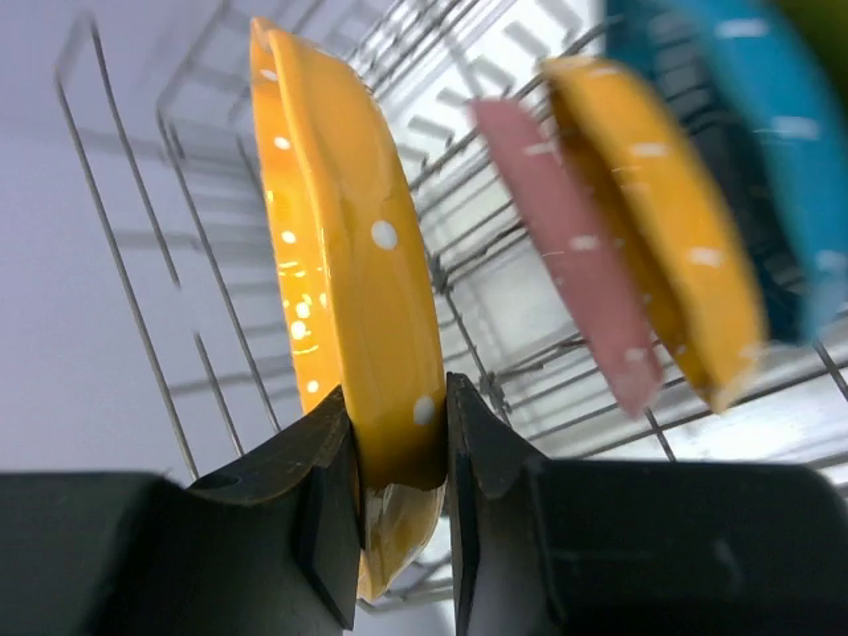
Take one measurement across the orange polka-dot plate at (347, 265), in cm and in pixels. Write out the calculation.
Physical size ≈ 13.1 cm
Opposite edges: (312, 44), (404, 565)
Size in the image = √((404 − 312)² + (565 − 44)²) = 529 px
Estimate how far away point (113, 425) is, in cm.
41.2
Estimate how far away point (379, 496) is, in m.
0.12
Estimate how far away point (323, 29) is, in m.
0.46
